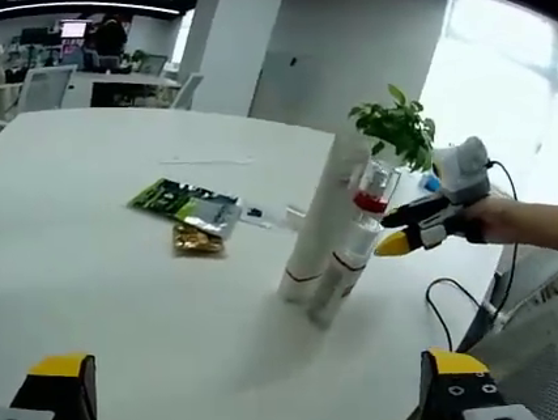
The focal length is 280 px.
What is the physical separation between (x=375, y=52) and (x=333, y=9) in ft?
3.093

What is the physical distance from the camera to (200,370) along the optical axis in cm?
19.1

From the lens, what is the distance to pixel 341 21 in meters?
2.737

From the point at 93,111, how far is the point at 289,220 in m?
0.834

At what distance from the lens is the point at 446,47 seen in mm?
1964

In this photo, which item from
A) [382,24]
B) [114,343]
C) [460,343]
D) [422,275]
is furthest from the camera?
[382,24]

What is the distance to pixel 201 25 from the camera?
2478mm

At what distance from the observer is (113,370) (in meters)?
0.160

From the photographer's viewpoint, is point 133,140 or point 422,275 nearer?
point 422,275

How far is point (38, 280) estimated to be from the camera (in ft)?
0.641

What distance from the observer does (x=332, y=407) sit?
0.624ft

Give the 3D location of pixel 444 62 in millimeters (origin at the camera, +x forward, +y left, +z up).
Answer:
(2012, -1602, 1429)

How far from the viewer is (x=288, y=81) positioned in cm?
346.2

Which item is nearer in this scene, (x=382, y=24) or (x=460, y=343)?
(x=460, y=343)

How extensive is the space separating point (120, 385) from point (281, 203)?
40.9 centimetres

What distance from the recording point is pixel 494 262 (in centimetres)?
66.0

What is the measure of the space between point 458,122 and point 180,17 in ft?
18.315

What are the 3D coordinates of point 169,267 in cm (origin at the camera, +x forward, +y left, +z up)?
(28.5, 12.2, -6.3)

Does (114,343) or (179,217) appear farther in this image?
(179,217)

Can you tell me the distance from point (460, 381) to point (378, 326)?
247 mm

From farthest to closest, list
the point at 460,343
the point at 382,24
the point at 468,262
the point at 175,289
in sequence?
the point at 382,24, the point at 468,262, the point at 460,343, the point at 175,289

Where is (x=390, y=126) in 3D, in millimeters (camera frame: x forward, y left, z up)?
(972, -430, 325)

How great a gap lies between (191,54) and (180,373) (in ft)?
10.676
